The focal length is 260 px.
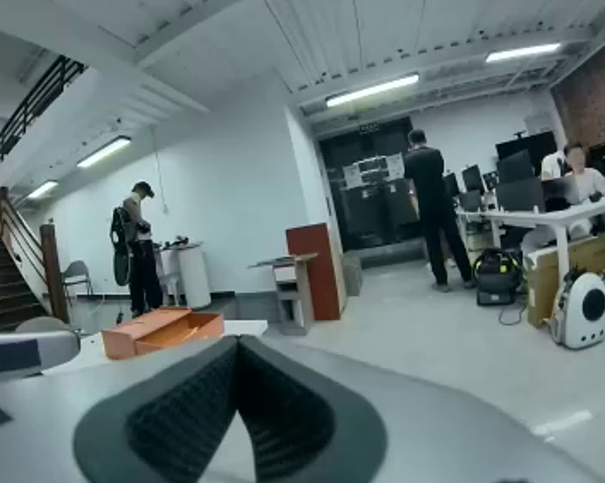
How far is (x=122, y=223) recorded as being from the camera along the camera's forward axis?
7.845ft

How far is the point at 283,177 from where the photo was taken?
2848mm

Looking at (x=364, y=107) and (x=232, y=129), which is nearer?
(x=232, y=129)

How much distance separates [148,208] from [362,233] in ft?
13.436

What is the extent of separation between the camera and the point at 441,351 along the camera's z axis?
5.864 ft

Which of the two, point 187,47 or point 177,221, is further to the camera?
point 177,221

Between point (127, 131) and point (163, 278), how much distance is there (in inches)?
93.03

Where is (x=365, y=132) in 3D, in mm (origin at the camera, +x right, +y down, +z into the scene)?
(1340, -2148, 5007)

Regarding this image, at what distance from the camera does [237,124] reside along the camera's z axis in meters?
2.917

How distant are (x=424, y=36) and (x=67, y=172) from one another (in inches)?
257.28

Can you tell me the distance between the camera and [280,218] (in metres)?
2.898

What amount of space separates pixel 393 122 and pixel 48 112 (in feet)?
19.391

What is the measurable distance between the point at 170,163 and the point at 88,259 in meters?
2.744

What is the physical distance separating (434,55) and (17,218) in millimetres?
6798

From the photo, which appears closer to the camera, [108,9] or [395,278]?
[108,9]

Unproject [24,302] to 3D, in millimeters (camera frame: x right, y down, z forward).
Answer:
(-3679, 992, 2256)

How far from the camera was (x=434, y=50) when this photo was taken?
9.678 ft

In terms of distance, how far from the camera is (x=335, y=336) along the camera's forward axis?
2.407 metres

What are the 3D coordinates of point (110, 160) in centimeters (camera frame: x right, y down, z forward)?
(-328.4, -138.2, 352.0)

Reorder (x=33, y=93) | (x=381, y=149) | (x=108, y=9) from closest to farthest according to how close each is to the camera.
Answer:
(x=108, y=9) < (x=33, y=93) < (x=381, y=149)

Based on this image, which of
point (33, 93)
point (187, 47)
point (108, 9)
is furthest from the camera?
point (33, 93)

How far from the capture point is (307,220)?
283.3 cm

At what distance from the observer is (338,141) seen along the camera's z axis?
17.378 ft
